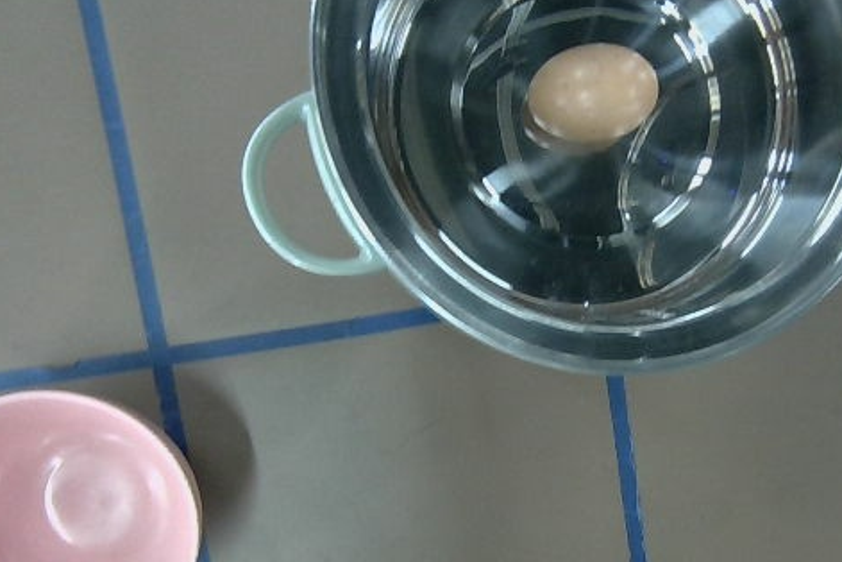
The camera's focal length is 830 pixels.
Question: How far should the jaws open to grab the egg? Round it. Say it as you would aloud.
Answer: Six centimetres

Question: Which object lies further away from the lens, the bowl at pixel (77, 514) or the egg?
Answer: The bowl

